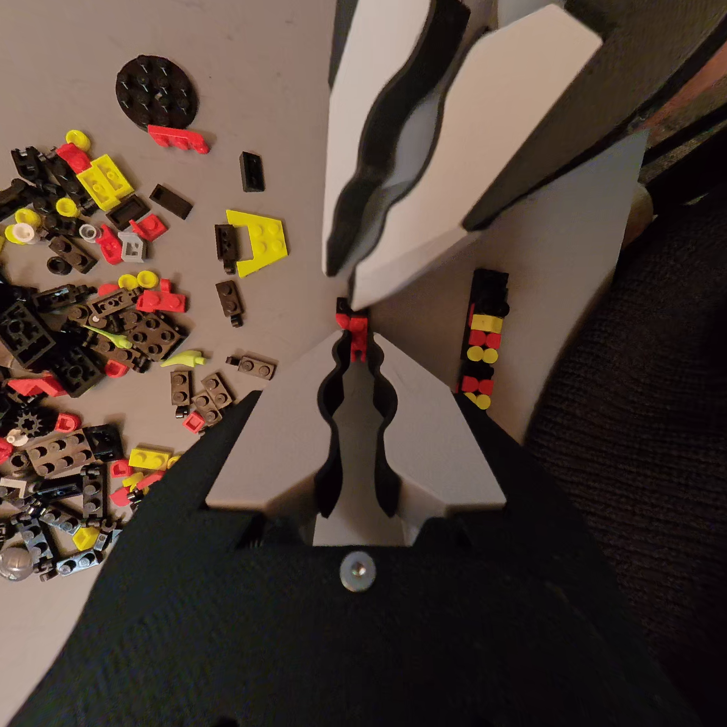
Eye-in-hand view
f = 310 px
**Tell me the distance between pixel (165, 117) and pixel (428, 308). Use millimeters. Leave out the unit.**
149

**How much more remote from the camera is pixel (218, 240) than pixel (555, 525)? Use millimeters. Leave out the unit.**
80

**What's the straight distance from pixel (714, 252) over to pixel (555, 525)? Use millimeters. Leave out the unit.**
186

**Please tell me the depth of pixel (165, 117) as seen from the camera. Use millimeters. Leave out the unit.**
136

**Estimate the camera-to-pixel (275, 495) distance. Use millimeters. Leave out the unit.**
65

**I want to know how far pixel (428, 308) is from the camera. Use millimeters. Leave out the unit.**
162

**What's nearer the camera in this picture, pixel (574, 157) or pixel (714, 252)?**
pixel (574, 157)

